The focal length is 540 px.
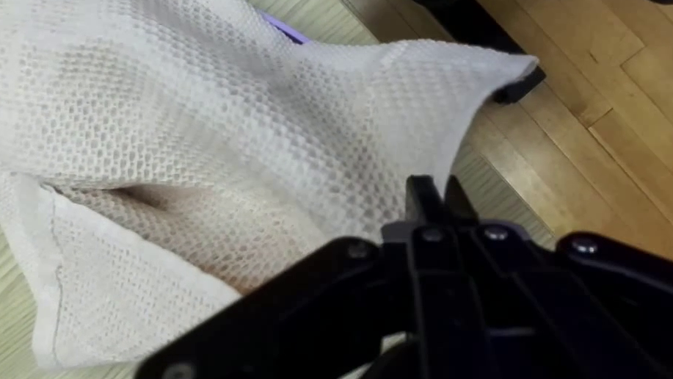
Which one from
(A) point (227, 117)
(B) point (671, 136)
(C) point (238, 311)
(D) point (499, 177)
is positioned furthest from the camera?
(B) point (671, 136)

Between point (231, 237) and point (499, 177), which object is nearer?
point (231, 237)

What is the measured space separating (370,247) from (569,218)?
0.96 meters

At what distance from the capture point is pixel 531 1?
0.99 m

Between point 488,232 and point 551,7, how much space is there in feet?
3.26

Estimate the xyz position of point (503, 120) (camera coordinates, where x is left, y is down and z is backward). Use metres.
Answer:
(-0.312, -0.129, -1.002)

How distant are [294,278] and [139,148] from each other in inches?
5.84

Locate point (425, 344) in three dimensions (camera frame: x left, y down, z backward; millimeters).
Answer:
(-14, 24, -86)

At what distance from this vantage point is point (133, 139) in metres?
0.23

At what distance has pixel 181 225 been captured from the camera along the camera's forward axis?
240mm

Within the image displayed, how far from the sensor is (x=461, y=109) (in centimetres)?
19.2

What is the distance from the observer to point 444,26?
0.98 metres

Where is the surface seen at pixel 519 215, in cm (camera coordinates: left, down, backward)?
(-10.1, 1.4, -30.0)

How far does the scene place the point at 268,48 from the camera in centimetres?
24.9

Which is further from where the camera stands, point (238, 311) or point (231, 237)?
point (231, 237)

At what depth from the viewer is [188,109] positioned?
0.732 feet

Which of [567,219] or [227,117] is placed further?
[567,219]

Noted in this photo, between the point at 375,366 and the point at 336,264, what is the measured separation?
28 millimetres

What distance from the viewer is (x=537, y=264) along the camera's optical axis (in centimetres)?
11.2

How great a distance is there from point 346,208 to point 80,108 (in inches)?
5.18

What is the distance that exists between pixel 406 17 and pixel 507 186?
0.80 m

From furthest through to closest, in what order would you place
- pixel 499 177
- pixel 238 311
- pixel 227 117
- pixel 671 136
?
pixel 671 136, pixel 499 177, pixel 227 117, pixel 238 311

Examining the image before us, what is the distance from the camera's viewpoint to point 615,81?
97.2cm
